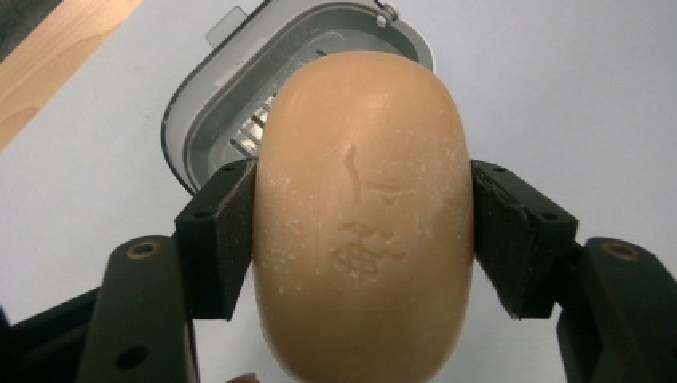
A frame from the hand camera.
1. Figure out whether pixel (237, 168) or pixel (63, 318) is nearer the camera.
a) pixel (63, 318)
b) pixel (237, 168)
a) pixel (63, 318)
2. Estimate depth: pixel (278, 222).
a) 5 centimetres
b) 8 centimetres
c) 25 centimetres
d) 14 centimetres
b) 8 centimetres
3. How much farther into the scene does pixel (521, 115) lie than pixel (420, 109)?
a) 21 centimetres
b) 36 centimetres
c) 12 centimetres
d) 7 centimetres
c) 12 centimetres
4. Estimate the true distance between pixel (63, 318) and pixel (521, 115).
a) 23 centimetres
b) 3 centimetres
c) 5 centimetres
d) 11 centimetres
a) 23 centimetres
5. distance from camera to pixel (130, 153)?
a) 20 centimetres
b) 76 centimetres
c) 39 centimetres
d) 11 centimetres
a) 20 centimetres
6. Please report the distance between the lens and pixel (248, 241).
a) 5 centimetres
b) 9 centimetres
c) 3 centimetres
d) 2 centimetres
b) 9 centimetres
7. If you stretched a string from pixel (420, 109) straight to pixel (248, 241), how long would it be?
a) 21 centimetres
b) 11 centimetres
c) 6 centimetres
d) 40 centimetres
c) 6 centimetres
